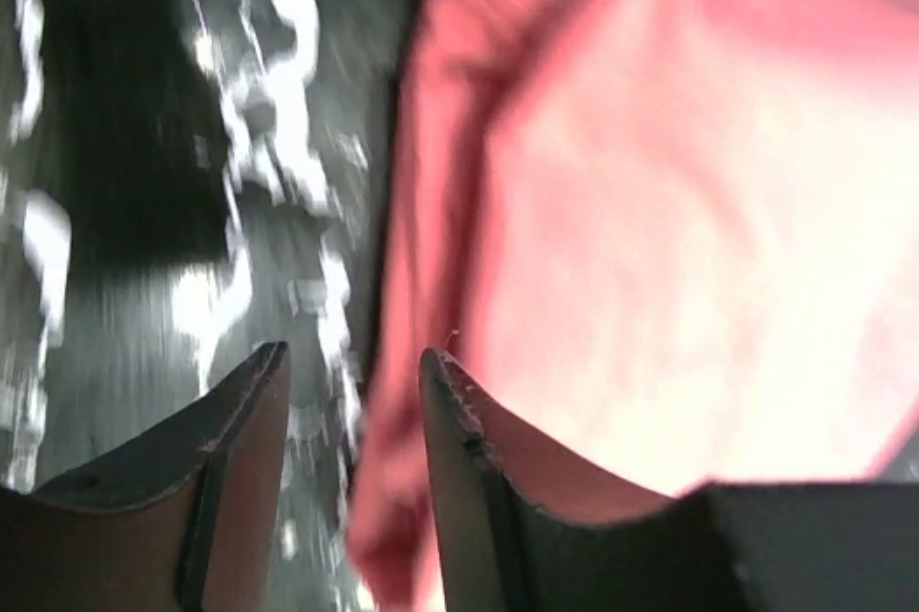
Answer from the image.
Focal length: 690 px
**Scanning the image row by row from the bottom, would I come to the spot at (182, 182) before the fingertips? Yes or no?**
No.

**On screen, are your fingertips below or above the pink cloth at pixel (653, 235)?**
Below.

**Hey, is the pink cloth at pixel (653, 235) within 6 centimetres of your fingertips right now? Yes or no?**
No.

